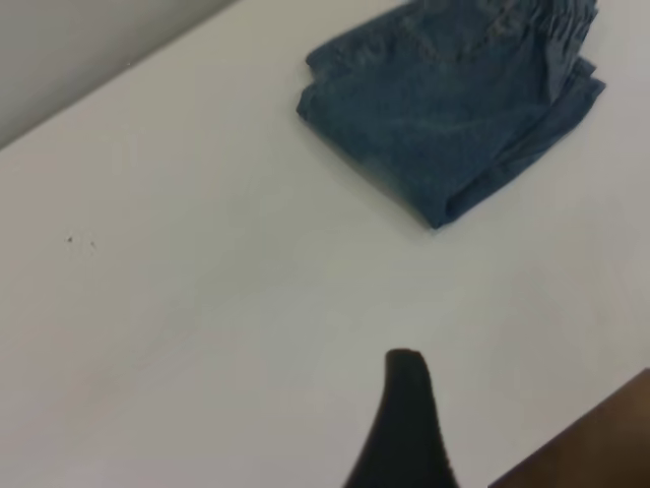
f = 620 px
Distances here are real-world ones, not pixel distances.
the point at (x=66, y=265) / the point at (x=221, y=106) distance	22.0 cm.
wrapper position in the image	Not in frame.
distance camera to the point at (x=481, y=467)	50.5 cm.
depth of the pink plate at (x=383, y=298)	Not found.
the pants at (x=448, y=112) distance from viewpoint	59.7 cm.
